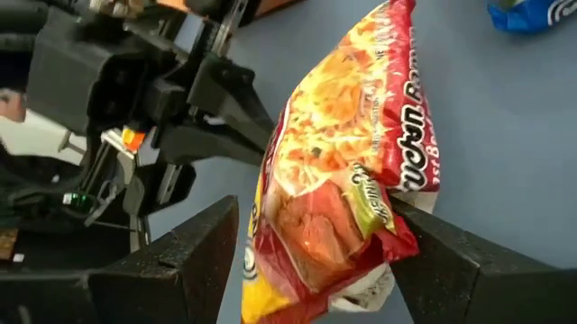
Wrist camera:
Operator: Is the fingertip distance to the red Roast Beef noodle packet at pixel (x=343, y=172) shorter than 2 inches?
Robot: Yes
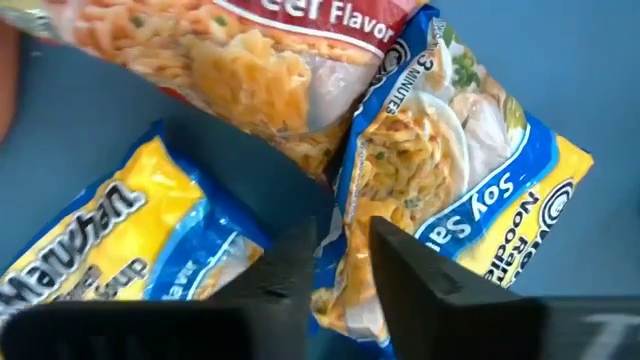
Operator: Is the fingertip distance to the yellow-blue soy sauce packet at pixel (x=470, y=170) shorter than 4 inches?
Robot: Yes
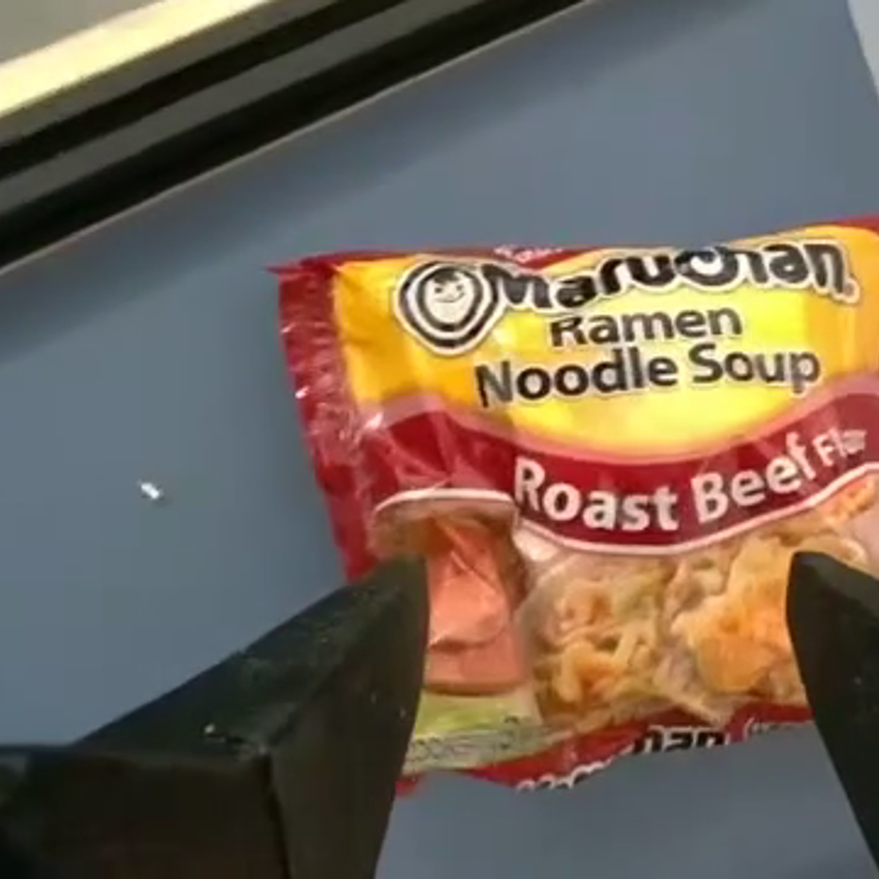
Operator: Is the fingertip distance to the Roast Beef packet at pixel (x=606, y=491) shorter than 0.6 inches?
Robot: No
